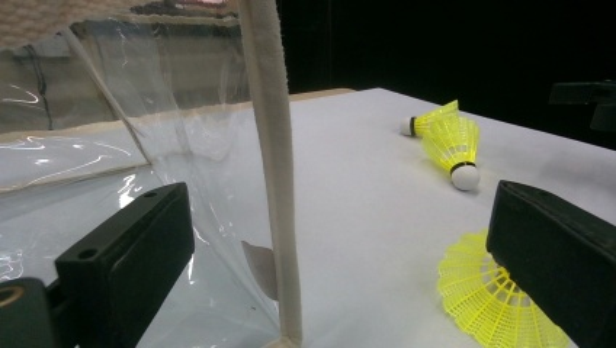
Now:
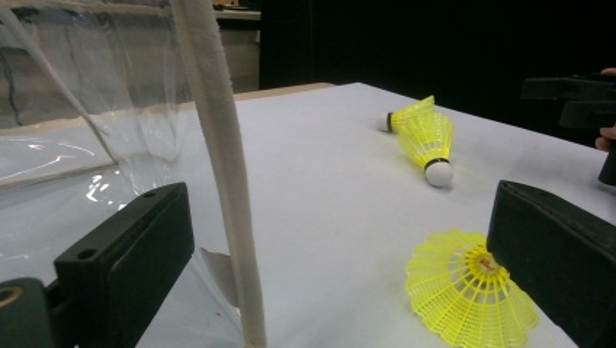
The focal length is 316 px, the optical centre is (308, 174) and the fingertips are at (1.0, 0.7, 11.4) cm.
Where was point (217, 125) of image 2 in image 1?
[271, 120]
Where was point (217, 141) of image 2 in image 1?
[269, 136]
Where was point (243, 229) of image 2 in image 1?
[286, 223]
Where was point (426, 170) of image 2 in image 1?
[452, 174]
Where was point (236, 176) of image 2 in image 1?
[284, 170]
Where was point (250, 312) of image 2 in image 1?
[288, 305]
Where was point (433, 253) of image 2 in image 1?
[465, 254]
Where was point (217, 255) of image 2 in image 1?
[259, 249]
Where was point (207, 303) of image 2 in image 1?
[242, 297]
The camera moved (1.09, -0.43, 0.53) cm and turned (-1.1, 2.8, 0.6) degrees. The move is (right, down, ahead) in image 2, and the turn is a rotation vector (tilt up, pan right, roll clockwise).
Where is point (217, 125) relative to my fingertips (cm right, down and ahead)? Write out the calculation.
Same point in image 1: (271, 120)
Lens distortion: small
With the camera's turn undone = (271, 120) rotated by (1.1, -2.8, -0.6) degrees = (254, 114)
Parallax in x = 254 - 217 = 37 px
Pixels from centre = 254 - 308 = -54 px
Depth = (focal length · move right - pixels from centre · move ahead) / parallax = (316 · 1.09 - (-54) · 0.53) / 37 = (344.44 - (-28.62)) / 37 = 373.06 / 37 = 10.1 cm
Right of the camera = (x - centre x) · depth / focal length = (217 - 308) · 10.1 / 316 = -2.9 cm
Down from the camera = (y - centre y) · depth / focal length = (125 - 174) · 10.1 / 316 = -1.6 cm
Offset = (right, down, depth) - fingertips = (-2.9, -1.6, 10.1) - (1.0, 0.7, 11.4) = (-3.9, -2.3, -1.3) cm
If I closed now, would that point be between the fingertips? no
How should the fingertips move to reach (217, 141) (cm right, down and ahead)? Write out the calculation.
Same point in image 1: (269, 136)
Lens distortion: small
With the camera's turn undone = (269, 136) rotated by (1.1, -2.8, -0.6) degrees = (253, 130)
Parallax in x = 253 - 217 = 36 px
Pixels from centre = 253 - 308 = -55 px
Depth = (focal length · move right - pixels from centre · move ahead) / parallax = (316 · 1.09 - (-55) · 0.53) / 36 = (344.44 - (-29.15)) / 36 = 373.59 / 36 = 10.4 cm
Right of the camera = (x - centre x) · depth / focal length = (217 - 308) · 10.4 / 316 = -3.0 cm
Down from the camera = (y - centre y) · depth / focal length = (141 - 174) · 10.4 / 316 = -1.1 cm
Offset = (right, down, depth) - fingertips = (-3.0, -1.1, 10.4) - (1.0, 0.7, 11.4) = (-4.0, -1.8, -1.0) cm
If I closed now, would that point be between the fingertips? no
